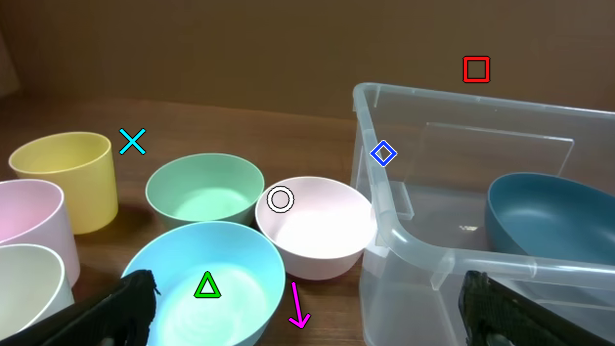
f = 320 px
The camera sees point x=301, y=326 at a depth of two hundred sixty millimetres.
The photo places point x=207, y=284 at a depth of two hundred eighty-two millimetres.
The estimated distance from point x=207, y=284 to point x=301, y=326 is ninety-one millimetres.
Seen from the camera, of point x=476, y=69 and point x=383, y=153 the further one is point x=476, y=69.
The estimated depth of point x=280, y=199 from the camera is three hundred seventy-three millimetres.
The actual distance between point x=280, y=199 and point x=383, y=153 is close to one hundred forty-eight millimetres.
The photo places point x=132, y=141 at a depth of four hundred eighty millimetres.
